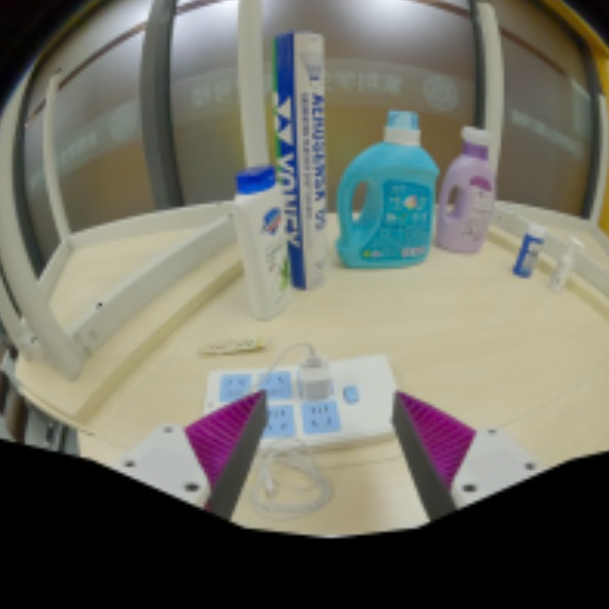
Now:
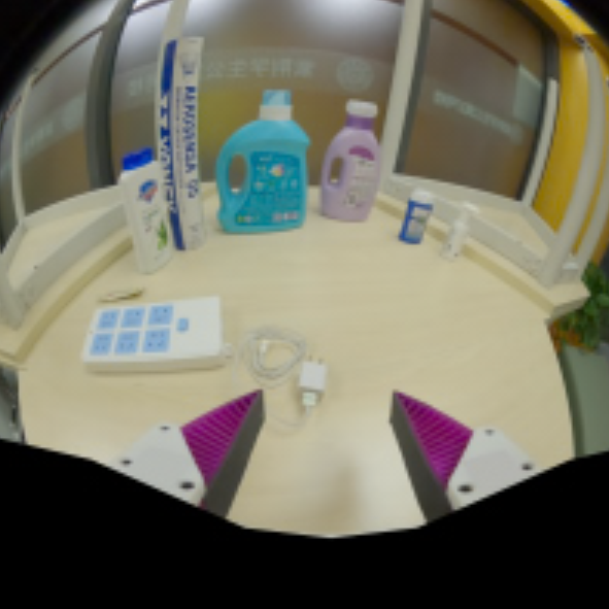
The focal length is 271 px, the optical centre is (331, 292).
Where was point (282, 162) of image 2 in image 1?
[415, 193]
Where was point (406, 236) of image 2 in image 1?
[520, 270]
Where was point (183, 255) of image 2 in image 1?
[304, 295]
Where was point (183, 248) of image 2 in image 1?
[304, 288]
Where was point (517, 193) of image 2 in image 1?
[583, 210]
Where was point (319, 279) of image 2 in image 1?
[464, 323]
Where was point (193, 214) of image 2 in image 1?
[319, 249]
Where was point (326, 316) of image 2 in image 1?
[482, 365]
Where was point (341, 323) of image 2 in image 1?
[497, 371]
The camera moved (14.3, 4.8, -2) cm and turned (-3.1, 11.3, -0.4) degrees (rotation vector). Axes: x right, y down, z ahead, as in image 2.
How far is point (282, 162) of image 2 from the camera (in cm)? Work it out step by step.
Match in image 1: (415, 193)
Lens distortion: too large to triangulate
Estimated depth ~ 43.7 cm
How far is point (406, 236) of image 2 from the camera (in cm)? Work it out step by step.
Match in image 1: (520, 270)
Lens distortion: too large to triangulate
Estimated depth ~ 55.6 cm
